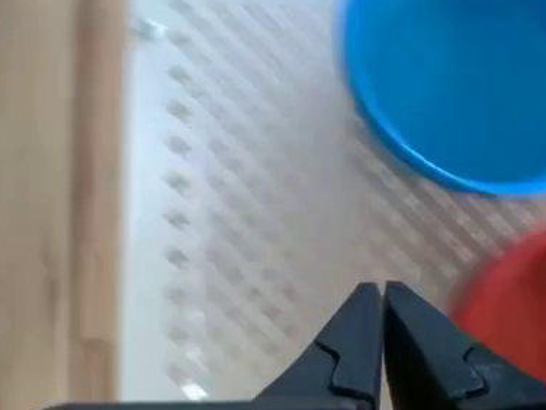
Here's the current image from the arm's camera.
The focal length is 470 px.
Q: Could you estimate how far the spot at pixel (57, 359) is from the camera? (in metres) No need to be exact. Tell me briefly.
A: I'd say 0.35 m.
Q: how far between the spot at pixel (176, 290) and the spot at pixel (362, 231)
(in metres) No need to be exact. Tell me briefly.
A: 0.08 m
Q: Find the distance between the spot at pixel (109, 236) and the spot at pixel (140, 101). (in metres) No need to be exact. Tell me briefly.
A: Somewhere around 0.17 m.
